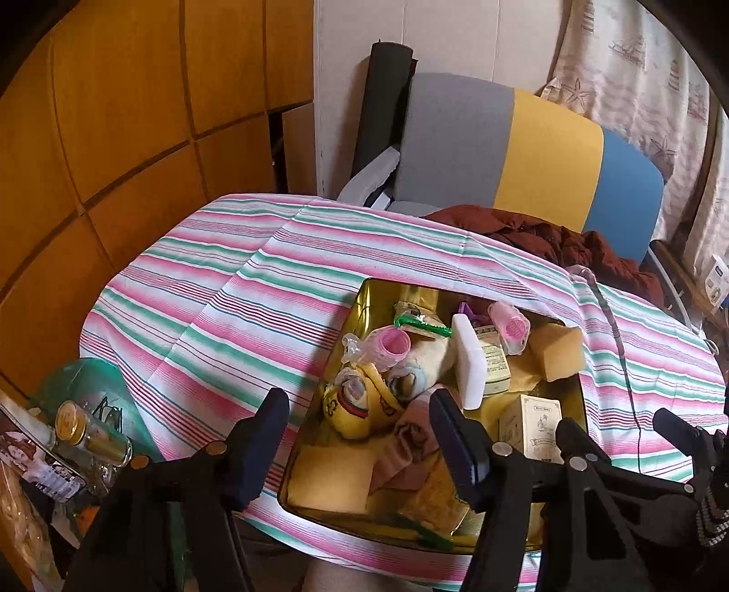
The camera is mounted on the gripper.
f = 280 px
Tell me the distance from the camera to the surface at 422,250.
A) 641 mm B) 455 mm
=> B)
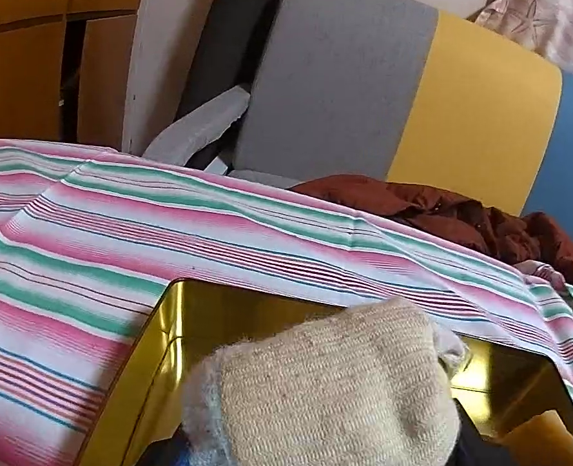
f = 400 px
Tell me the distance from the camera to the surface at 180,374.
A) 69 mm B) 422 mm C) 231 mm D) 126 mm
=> C)
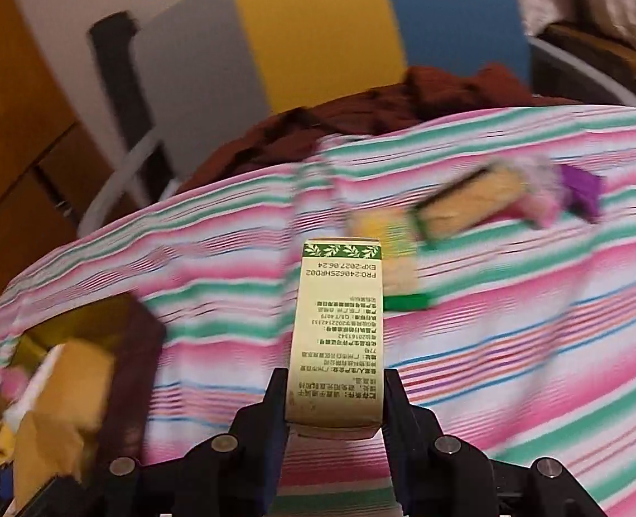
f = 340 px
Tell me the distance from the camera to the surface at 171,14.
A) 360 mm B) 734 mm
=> B)
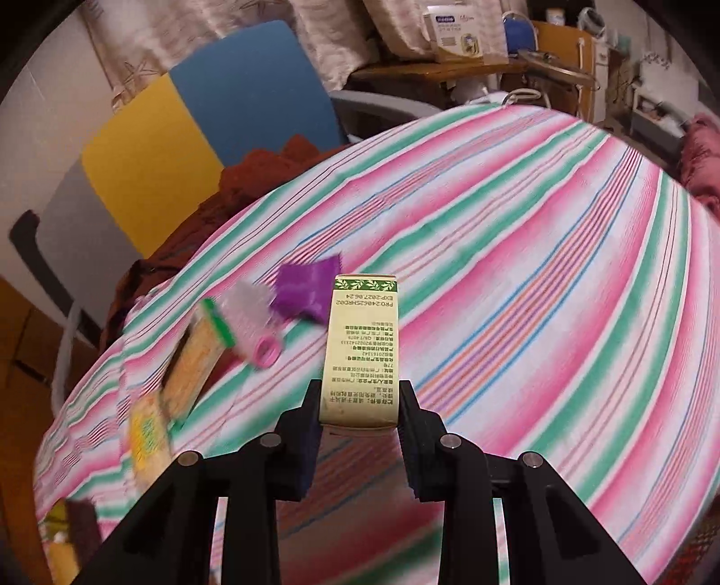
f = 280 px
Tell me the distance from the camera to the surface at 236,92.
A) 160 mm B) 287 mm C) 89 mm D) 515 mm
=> D)
